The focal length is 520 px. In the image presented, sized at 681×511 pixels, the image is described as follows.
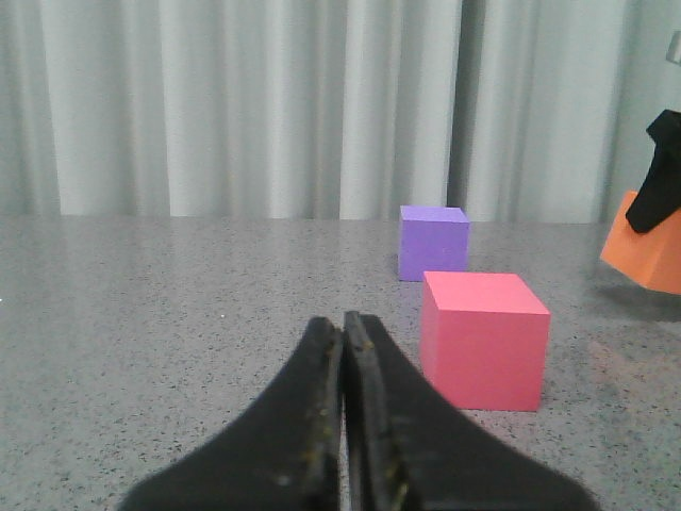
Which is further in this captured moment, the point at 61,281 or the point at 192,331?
the point at 61,281

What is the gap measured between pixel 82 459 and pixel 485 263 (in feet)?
1.348

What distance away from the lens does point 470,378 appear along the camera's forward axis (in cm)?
29.5

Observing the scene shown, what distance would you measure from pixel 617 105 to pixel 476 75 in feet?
0.640

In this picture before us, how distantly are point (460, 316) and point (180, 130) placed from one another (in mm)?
518

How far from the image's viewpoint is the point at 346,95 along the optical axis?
0.683 meters

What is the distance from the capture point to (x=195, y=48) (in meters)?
0.670

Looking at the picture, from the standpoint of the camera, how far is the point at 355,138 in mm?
690

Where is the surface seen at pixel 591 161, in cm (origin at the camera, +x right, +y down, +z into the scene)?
(33.5, -9.5, 70.6)

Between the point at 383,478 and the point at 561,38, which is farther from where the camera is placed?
the point at 561,38

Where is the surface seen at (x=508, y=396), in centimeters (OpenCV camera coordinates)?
(9.4, 9.3, 29.6)

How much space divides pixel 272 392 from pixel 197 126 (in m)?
0.663

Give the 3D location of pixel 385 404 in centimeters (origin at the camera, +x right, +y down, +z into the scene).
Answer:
(0.6, 2.4, 7.3)

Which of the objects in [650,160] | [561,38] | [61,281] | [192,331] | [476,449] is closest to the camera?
[476,449]

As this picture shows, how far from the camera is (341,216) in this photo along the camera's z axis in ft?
2.388

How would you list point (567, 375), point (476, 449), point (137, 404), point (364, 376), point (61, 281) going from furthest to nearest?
point (61, 281), point (567, 375), point (137, 404), point (364, 376), point (476, 449)

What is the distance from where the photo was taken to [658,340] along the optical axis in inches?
15.27

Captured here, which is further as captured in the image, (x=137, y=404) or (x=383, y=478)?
(x=137, y=404)

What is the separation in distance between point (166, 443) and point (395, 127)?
541 mm

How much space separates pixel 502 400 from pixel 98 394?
0.233m

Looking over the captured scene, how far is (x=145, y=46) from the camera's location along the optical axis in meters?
0.683

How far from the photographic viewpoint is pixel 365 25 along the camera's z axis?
0.652m

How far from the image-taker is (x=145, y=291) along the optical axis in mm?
459
